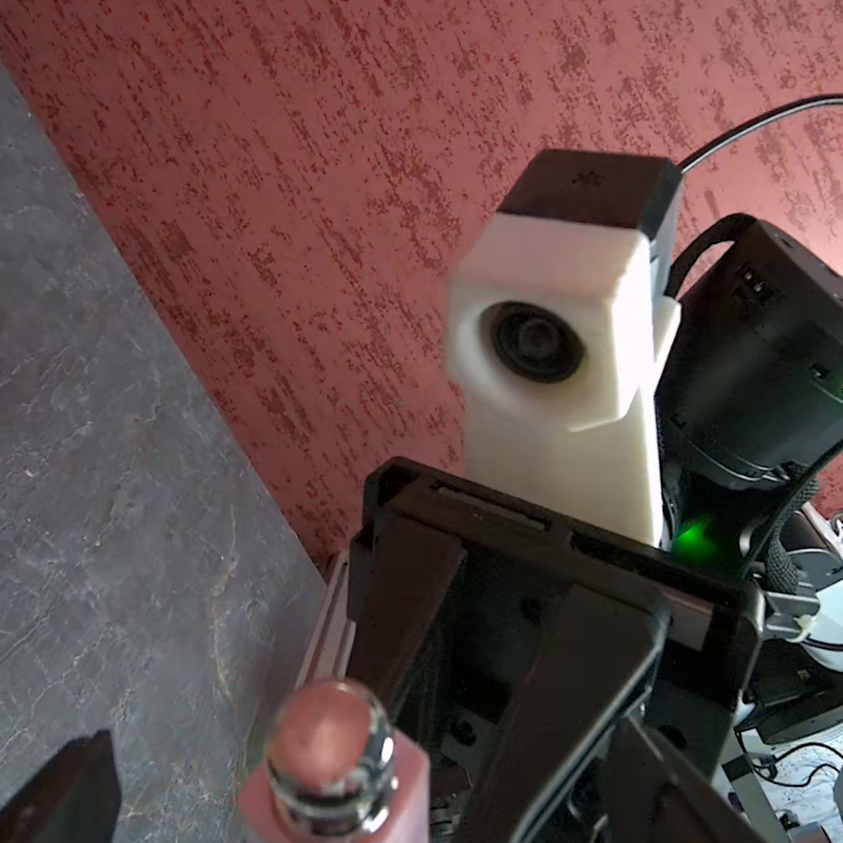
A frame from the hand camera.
true width of the silver cap seen at x=333, y=732 ... 1.6 cm
